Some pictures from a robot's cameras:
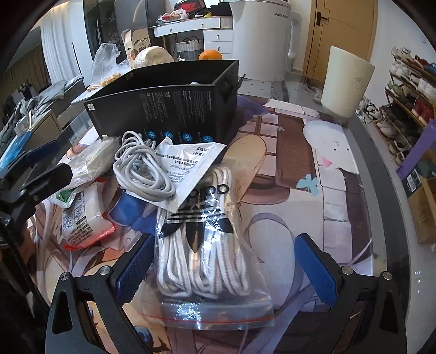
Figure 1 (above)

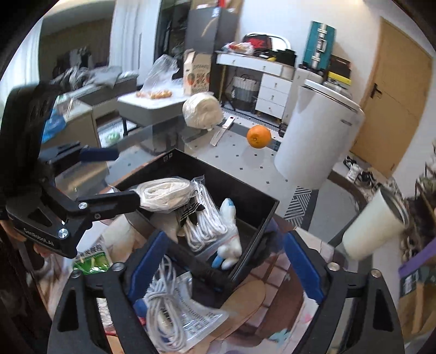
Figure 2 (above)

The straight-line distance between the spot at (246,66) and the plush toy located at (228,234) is 202.3 centimetres.
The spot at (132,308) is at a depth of 4.5 centimetres.
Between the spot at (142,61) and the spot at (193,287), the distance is 359.0 centimetres.
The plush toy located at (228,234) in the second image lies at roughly 18.9 centimetres from the camera.
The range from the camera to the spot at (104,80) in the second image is 108.3 centimetres.
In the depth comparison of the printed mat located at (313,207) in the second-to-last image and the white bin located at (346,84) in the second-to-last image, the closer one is the printed mat.
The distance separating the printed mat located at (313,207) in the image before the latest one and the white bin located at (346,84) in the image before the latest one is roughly 22.2 centimetres.
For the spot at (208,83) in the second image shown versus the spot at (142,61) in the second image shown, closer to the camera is the spot at (208,83) in the second image shown.
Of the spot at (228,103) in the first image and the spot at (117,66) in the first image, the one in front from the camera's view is the spot at (228,103) in the first image.
